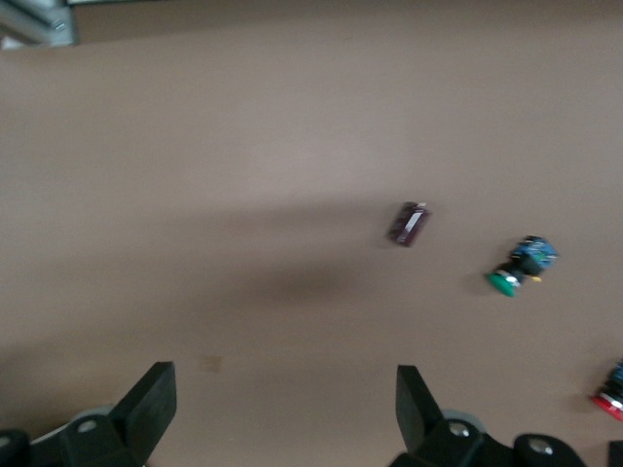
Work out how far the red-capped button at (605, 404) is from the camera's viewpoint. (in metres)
0.492
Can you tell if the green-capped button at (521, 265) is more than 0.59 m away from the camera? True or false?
false
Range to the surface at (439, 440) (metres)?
0.100
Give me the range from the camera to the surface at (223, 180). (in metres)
0.473
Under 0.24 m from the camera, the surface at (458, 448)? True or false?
true
